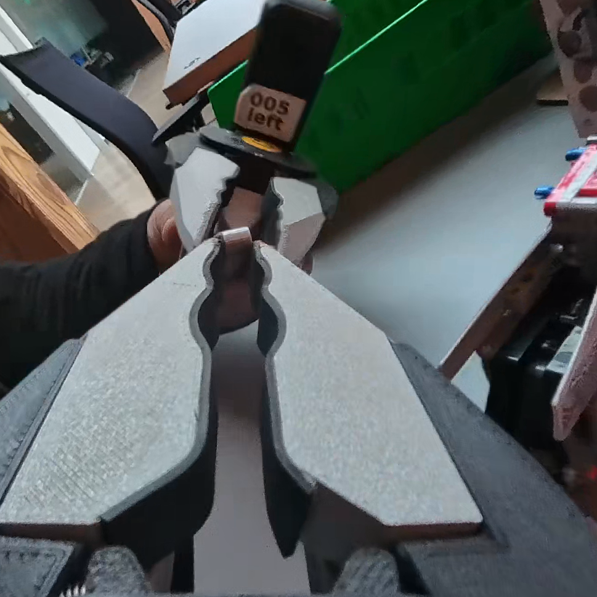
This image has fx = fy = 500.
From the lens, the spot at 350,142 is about 0.423 m away.
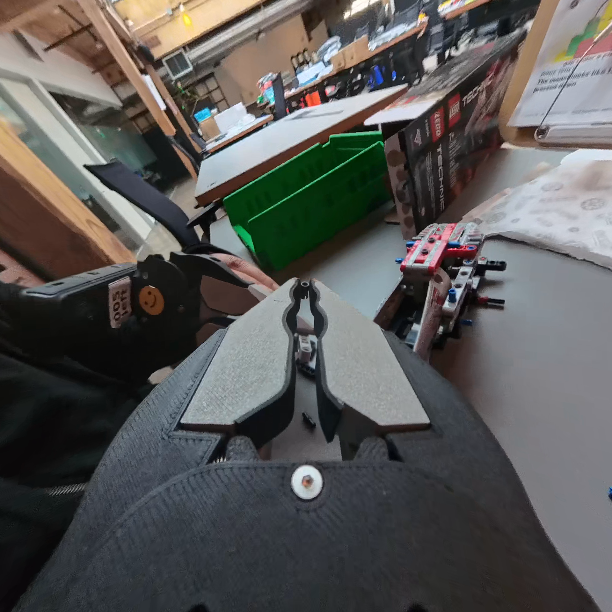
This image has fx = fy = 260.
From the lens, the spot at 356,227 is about 0.449 m away.
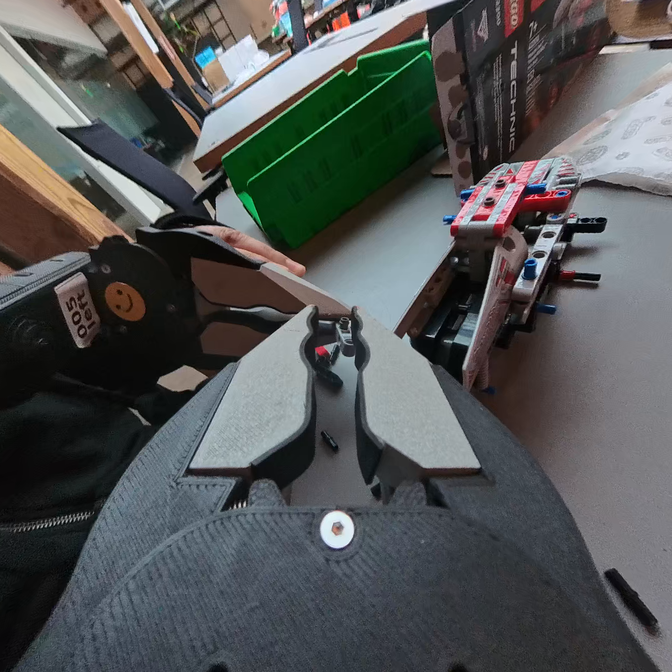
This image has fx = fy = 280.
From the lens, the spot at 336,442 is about 0.199 m away.
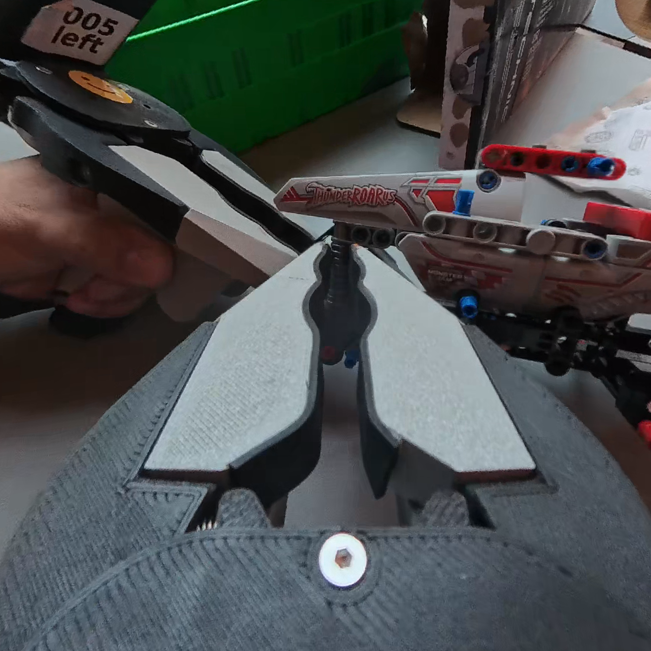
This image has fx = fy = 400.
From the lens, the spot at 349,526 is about 0.169 m away.
